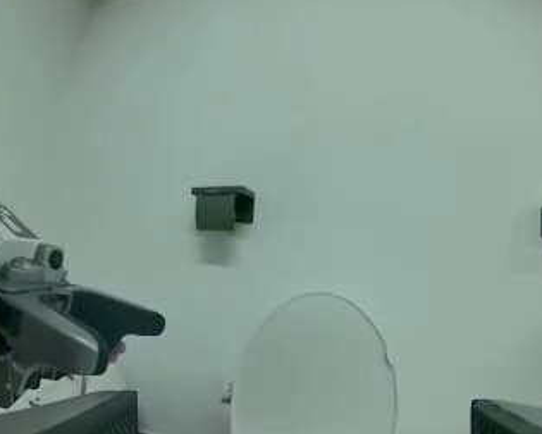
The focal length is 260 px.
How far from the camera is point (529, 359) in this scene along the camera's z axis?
21.55 inches

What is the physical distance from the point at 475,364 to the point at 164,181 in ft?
4.25

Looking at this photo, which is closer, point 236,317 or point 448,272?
point 448,272

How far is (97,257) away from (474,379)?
1557 mm

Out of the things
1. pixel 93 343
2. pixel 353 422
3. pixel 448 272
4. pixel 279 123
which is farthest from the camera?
pixel 279 123

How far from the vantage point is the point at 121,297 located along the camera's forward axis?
97.6 centimetres

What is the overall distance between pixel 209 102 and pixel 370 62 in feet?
2.00

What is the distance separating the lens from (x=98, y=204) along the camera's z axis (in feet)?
3.56

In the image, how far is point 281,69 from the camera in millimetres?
943

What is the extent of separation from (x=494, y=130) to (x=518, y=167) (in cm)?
15.3

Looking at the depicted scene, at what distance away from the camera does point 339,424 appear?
41.4cm

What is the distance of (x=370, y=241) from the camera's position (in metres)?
0.77

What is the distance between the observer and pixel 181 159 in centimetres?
98.9

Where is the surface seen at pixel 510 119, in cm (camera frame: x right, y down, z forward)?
(82.1, -39.2, 70.5)

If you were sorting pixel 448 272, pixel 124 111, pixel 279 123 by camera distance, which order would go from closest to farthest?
pixel 448 272, pixel 279 123, pixel 124 111

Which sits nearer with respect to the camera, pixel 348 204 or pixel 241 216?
pixel 348 204

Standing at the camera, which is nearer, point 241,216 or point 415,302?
point 415,302

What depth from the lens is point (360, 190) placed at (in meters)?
0.80

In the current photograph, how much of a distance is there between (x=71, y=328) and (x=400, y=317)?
2.671ft

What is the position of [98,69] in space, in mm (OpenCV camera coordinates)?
(-927, -830, 1249)

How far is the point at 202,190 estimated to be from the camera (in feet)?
2.71

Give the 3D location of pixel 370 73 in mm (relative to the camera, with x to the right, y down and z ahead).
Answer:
(337, -520, 856)

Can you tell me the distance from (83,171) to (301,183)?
1053 mm
